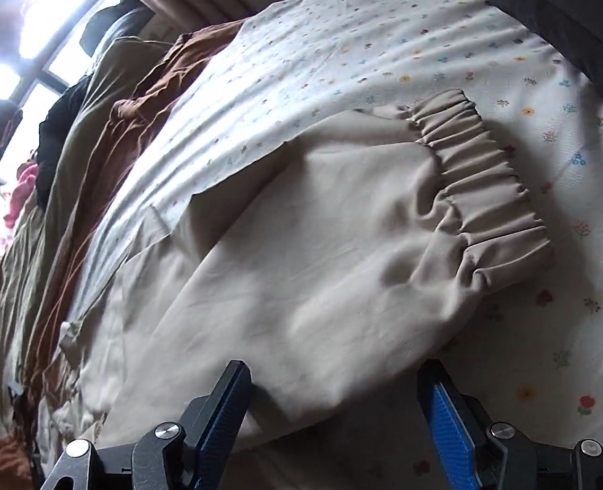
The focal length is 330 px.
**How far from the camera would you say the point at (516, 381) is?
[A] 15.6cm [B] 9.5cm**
[B] 9.5cm

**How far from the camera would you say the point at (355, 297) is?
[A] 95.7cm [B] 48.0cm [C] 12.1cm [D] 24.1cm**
[C] 12.1cm

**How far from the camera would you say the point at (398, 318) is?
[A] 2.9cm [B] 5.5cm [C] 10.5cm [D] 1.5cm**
[C] 10.5cm

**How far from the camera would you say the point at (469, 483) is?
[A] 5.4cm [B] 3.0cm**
[A] 5.4cm

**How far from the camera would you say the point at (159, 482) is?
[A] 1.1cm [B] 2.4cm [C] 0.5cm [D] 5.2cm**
[D] 5.2cm

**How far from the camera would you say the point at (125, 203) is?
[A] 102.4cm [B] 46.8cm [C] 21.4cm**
[B] 46.8cm

